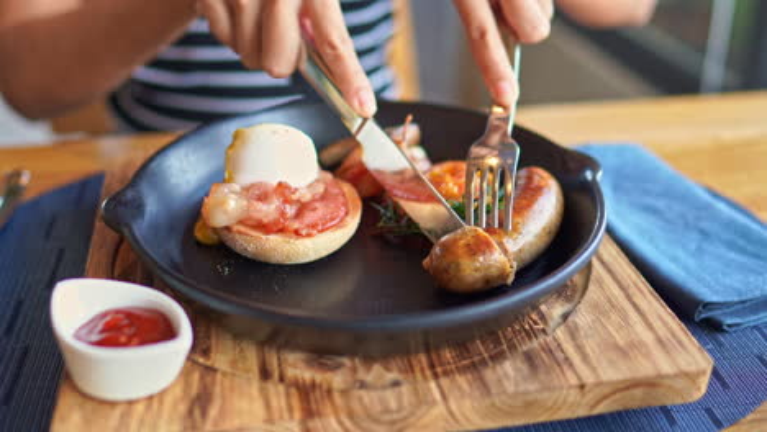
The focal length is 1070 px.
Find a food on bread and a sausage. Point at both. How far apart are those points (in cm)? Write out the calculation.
Food on bread: pixel (279, 200), depth ≈ 57.2 cm
Sausage: pixel (497, 244), depth ≈ 53.7 cm
Offset across the image ≈ 11.5 cm
Depth offset = 57.2 - 53.7 = 3.5 cm
Straight-line distance = √(offset across the image² + depth offset²) = √(11.5² + 3.5²) = 12.0 cm
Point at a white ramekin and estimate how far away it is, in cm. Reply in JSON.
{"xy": [117, 360], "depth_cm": 46.4}
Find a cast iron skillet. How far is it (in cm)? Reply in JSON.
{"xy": [353, 274], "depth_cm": 56.0}
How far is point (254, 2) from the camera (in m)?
0.573
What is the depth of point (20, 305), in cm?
58.3
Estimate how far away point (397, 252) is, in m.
0.576
